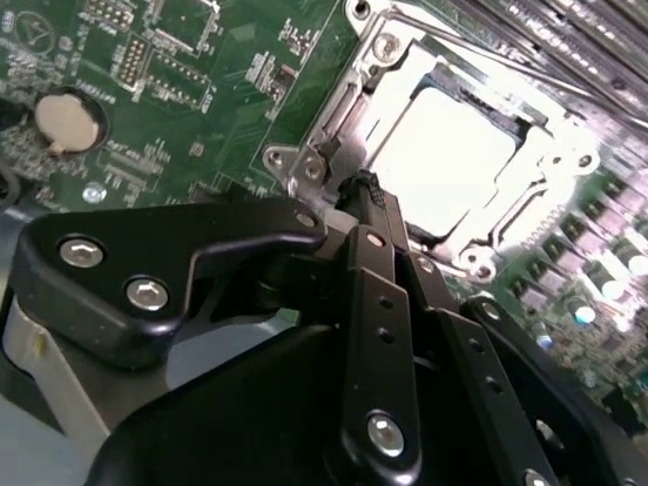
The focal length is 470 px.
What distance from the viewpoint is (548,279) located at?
0.595 feet

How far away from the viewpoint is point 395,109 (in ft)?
0.487

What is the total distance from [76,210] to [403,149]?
0.125 meters

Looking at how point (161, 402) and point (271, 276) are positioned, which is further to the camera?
point (271, 276)

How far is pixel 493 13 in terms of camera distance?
0.451ft

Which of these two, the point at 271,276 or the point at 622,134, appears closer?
the point at 271,276

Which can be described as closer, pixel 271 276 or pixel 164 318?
pixel 164 318

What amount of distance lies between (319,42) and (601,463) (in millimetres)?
132

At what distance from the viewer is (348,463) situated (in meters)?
0.061

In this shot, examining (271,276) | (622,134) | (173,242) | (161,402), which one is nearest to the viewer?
(161,402)

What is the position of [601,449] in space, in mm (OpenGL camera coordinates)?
(52, -39, -85)

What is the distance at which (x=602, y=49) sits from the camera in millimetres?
142

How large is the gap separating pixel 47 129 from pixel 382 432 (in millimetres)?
151

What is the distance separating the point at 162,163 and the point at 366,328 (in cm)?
11.6

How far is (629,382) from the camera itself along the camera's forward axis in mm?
219

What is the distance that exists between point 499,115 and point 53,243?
13.5cm

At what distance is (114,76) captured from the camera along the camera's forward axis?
6.04 inches

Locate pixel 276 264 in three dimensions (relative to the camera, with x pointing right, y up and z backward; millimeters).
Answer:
(-11, -5, -110)

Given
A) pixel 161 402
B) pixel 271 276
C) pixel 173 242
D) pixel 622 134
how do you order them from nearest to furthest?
pixel 161 402 → pixel 173 242 → pixel 271 276 → pixel 622 134

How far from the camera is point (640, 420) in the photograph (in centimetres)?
20.4

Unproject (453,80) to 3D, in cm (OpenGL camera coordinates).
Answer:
(4.2, 5.2, -14.7)

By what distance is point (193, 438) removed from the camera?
6.1 cm
